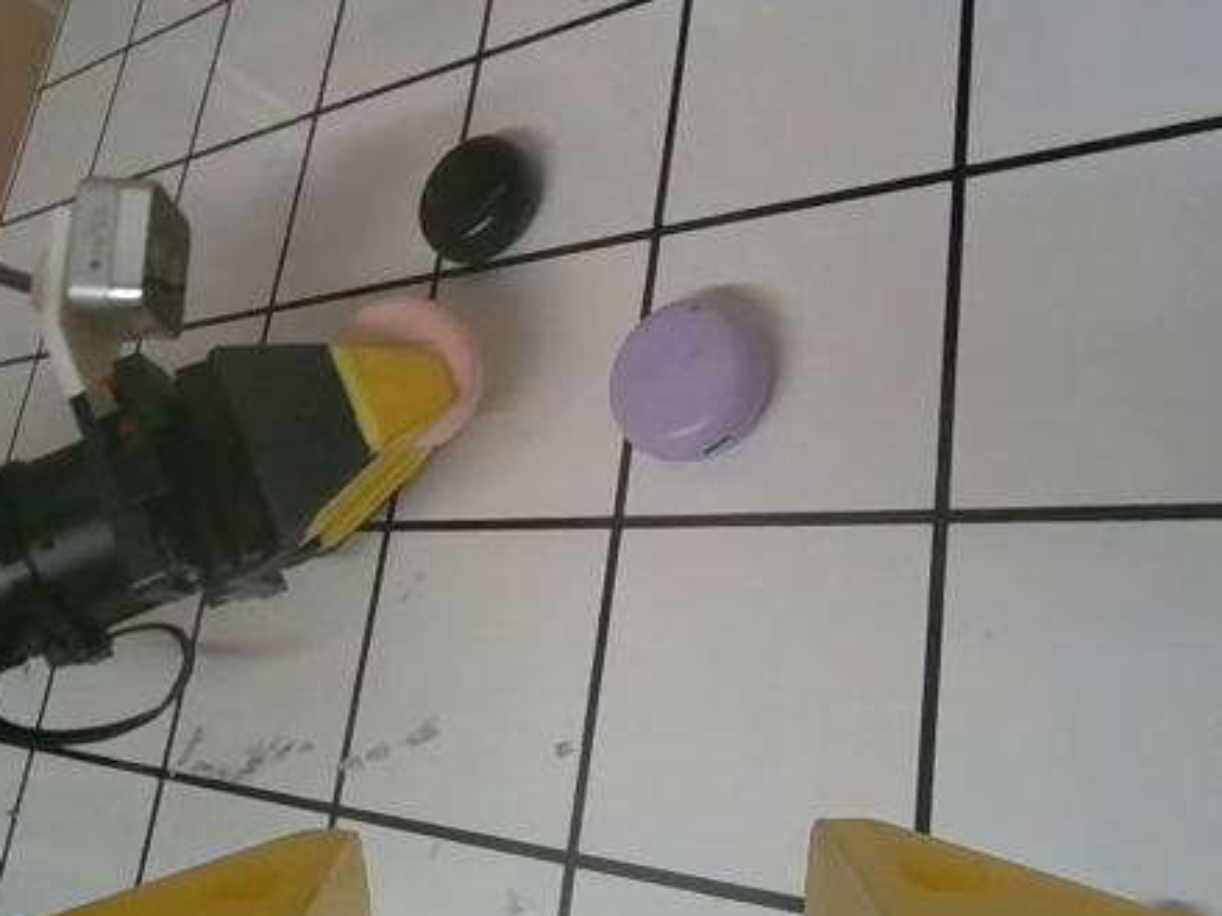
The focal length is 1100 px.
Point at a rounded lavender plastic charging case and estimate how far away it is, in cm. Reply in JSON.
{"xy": [694, 366], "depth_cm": 31.6}
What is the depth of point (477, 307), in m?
0.408
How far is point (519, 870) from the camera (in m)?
0.324
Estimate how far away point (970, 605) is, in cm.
27.1
